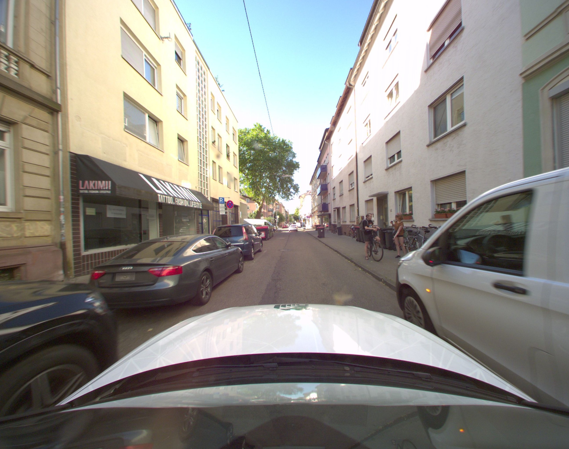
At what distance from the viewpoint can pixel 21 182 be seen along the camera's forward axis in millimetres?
5130

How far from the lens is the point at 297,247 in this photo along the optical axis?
45.4 ft

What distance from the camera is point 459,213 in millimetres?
2048

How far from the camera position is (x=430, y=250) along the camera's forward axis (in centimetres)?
229

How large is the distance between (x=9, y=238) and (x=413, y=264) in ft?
26.8

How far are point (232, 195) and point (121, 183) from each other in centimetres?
1604

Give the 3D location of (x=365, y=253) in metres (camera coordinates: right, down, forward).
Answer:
(3.07, 1.18, 8.47)

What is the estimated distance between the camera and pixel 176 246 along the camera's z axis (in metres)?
3.96

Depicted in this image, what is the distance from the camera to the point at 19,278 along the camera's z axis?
173cm

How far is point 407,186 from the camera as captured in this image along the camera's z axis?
947cm

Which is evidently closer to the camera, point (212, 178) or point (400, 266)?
point (400, 266)

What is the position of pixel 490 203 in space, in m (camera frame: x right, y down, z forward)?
(1.65, -0.16, 1.73)

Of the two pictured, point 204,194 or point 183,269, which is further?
point 204,194

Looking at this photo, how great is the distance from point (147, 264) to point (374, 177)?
12.7m

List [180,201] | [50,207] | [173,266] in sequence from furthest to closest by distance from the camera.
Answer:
[180,201] → [50,207] → [173,266]

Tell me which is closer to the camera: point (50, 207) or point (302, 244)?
point (50, 207)

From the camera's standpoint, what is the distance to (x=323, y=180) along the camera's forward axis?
35.2 metres

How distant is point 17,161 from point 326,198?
102 ft

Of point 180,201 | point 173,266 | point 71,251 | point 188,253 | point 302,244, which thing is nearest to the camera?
point 173,266

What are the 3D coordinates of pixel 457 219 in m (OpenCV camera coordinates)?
(1.71, -0.03, 2.16)

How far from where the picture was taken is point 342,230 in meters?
22.7

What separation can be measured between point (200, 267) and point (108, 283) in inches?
53.3

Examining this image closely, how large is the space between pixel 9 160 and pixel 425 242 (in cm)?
870
